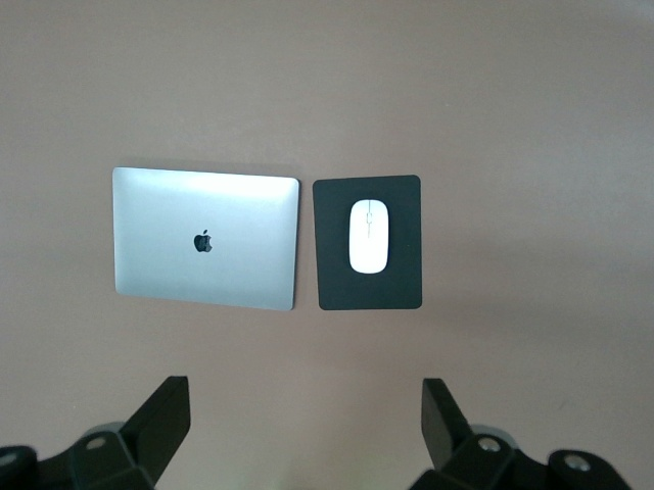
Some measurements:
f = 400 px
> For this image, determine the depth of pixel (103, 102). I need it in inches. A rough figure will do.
~25 inches
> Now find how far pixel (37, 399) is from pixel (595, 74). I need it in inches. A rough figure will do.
~42 inches
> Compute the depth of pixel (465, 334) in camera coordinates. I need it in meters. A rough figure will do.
~0.63 meters
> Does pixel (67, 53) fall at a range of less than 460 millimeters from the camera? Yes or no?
no
